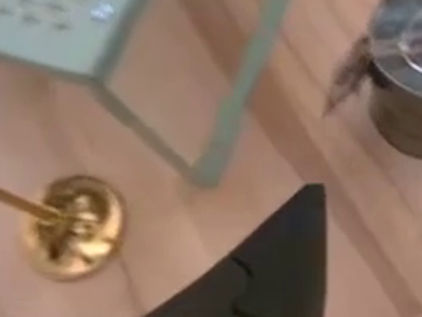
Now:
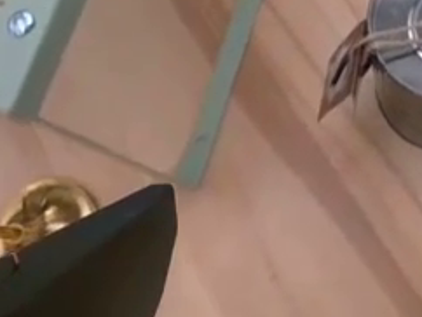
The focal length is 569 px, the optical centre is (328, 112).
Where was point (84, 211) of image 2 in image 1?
[113, 205]
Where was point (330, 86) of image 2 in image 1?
[335, 87]
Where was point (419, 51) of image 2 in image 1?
[409, 61]
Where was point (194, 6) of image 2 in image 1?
[215, 33]
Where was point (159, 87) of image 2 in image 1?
[181, 100]
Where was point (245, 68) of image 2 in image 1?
[257, 86]
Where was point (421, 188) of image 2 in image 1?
[408, 191]
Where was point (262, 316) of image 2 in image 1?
hidden
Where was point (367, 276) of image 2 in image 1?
[359, 265]
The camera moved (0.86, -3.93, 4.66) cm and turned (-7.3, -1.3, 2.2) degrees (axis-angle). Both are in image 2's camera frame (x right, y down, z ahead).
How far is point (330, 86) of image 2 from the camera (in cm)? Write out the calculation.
Same point in image 1: (335, 87)
Lens distortion: small
With the camera's turn undone = (335, 87) rotated by (7.3, 1.3, -2.2) degrees = (346, 13)
Shift in y = 13 - 86 = -73 px
Pixels from centre = 13 - 112 = -99 px
Depth = (focal length * move down - pixels from centre * move ahead) / shift = (569 * (-3.93) - (-99) * 4.66) / (-73) = (-2236.17 - (-461.34)) / (-73) = -1774.83 / (-73) = 24.3 cm
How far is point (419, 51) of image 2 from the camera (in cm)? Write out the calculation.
Same point in image 1: (409, 61)
Lens distortion: small
With the camera's turn undone = (409, 61) rotated by (7.3, 1.3, -2.2) degrees = (421, -17)
Shift in y = -17 - 51 = -68 px
Pixels from centre = -17 - 112 = -129 px
Depth = (focal length * move down - pixels from centre * move ahead) / shift = (569 * (-3.93) - (-129) * 4.66) / (-68) = (-2236.17 - (-601.14)) / (-68) = -1635.03 / (-68) = 24.0 cm
